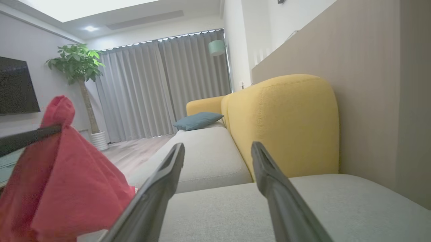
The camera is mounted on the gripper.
Prompt: Nearer to camera: point [375, 152], or the grey sofa seat at [336, 208]?
Response: Closer: the grey sofa seat at [336, 208]

Prompt: Nearer to camera: point [320, 161], or the hanging red garment at [66, 188]?
Response: Closer: the hanging red garment at [66, 188]

Prompt: Nearer to camera: point [399, 146], or point [196, 111]?
Response: Closer: point [399, 146]

Prompt: Nearer to camera: point [311, 135], or point [247, 201]?
Response: Closer: point [247, 201]

Prompt: How far off is point [383, 137] from whoever took this picture?
Response: Somewhere near 43.8 centimetres.

